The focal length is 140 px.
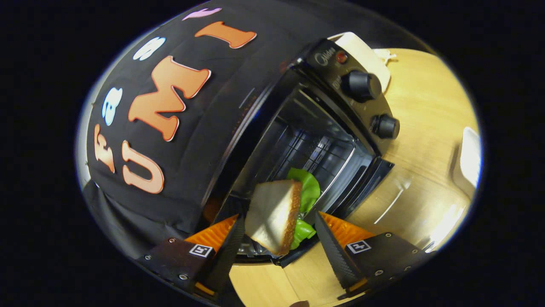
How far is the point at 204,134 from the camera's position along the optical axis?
1.623 feet

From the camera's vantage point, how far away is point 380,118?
11.1 centimetres

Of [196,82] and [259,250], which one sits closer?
[259,250]

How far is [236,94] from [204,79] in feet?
0.502

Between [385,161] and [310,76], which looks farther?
[385,161]

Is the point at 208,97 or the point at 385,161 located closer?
the point at 385,161

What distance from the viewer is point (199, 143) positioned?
50.6 cm

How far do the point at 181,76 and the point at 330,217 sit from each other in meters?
0.642

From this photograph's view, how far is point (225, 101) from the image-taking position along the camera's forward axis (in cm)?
46.5

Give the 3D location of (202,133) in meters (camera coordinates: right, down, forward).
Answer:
(-0.294, -0.117, 0.490)

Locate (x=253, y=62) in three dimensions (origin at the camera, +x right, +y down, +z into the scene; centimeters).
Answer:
(-9.0, -44.0, 42.1)

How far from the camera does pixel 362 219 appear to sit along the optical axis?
0.148 metres

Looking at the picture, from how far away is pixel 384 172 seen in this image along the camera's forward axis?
132 millimetres

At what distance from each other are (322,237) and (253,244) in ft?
0.403

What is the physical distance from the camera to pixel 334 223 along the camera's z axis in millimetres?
111

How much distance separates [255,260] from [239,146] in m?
0.188

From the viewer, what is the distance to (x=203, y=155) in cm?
53.5
